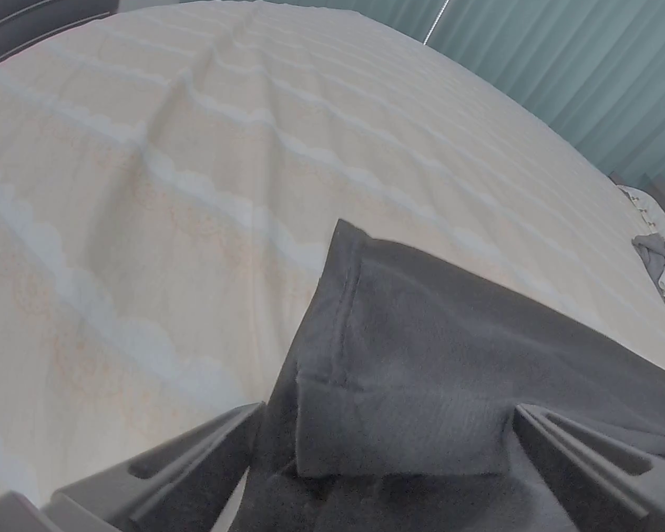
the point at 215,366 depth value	94 millimeters.
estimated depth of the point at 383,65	389 millimeters.
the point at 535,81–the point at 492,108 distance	961 millimeters.
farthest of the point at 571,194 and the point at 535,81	The point at 535,81.
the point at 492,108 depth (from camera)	519 millimeters.
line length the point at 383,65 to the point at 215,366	486 millimeters.
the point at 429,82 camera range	426 millimeters.
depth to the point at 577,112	959 millimeters.
